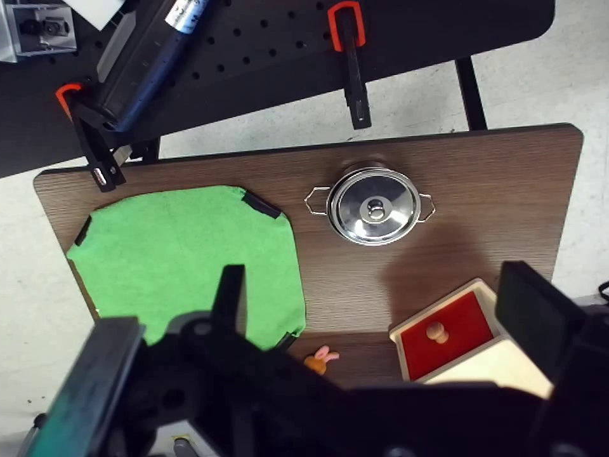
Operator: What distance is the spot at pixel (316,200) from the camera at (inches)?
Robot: ~22.0 in
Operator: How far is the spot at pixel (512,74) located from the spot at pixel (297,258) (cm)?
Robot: ~81.8 cm
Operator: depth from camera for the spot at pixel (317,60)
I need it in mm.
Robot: ~429 mm
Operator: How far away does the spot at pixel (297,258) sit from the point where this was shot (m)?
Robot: ~0.608 m
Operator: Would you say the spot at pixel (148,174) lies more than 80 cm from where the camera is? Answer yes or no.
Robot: no
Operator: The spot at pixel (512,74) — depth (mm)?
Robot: ~1114 mm
